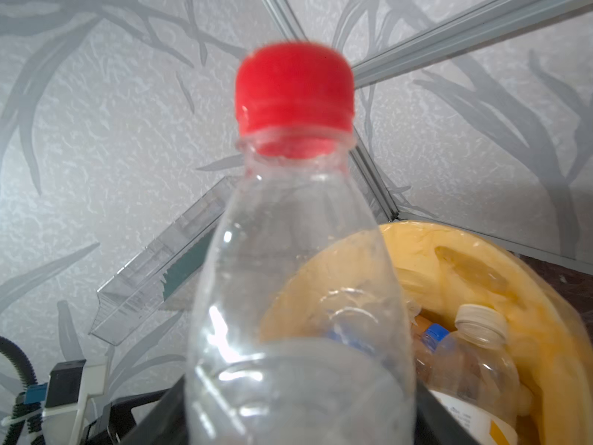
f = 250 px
Figure out the distance from the fingertips to the white-orange label. Use millimetres.
Roughly 186 millimeters

